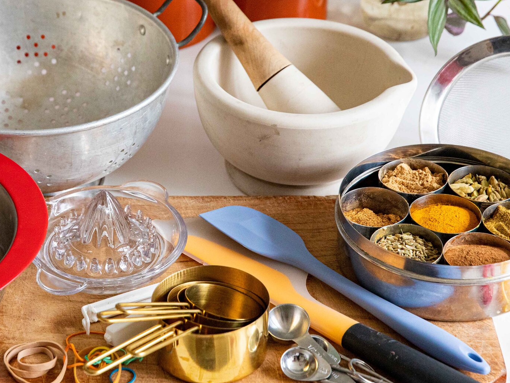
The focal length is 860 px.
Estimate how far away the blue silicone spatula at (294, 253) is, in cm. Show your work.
Endpoints: (217, 208), (490, 368)
Actual size ≈ 28.9 cm
Apparent size = √((490 − 217)² + (368 − 208)²) = 316 px
Depth = focal length × actual size ÷ apparent size = 860 × 28.9 ÷ 316 = 78.7 cm
